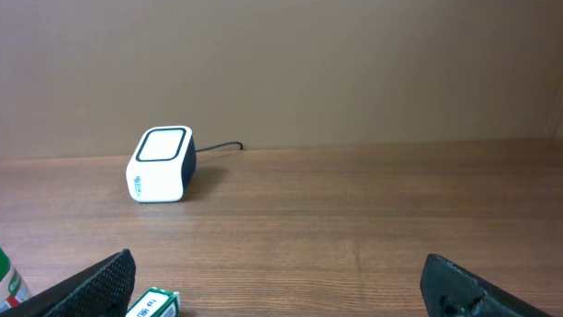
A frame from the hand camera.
How far back from the lens is pixel (112, 240)?
[A] 71.5 centimeters
[B] 39.7 centimeters
Answer: B
Give me the depth of pixel (14, 279).
[A] 7.4 centimeters
[B] 27.2 centimeters
[C] 52.0 centimeters
[D] 14.2 centimeters
Answer: B
What's the camera depth reading for pixel (56, 13)?
[A] 116.7 centimeters
[B] 53.1 centimeters
Answer: B
